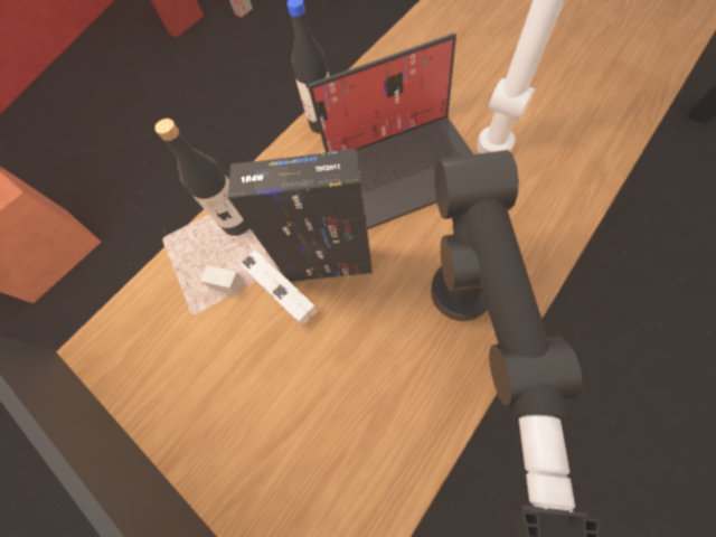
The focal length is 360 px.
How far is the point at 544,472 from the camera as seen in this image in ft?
1.569

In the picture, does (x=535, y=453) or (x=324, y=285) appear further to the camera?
(x=324, y=285)

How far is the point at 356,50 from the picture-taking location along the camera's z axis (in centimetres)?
246.8

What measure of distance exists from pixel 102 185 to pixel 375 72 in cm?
214.2

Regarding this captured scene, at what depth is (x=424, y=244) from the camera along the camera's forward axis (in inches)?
31.15

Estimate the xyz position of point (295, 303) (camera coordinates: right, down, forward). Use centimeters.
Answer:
(-12.4, 7.1, 72.0)

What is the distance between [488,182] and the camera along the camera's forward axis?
514 mm

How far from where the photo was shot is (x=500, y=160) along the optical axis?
20.41 inches

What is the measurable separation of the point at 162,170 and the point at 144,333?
1.759m

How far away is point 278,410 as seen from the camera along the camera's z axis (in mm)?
679

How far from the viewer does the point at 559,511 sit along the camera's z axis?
0.463 m

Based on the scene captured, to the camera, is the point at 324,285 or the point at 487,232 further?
the point at 324,285

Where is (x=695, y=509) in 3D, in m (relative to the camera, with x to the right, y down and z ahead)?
(1.218, 0.870, 1.298)

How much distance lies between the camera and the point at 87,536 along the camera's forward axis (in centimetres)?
143.6

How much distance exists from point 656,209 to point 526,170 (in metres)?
1.439

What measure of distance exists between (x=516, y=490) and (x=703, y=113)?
7.108 ft

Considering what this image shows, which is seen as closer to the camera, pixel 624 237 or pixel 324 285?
pixel 324 285
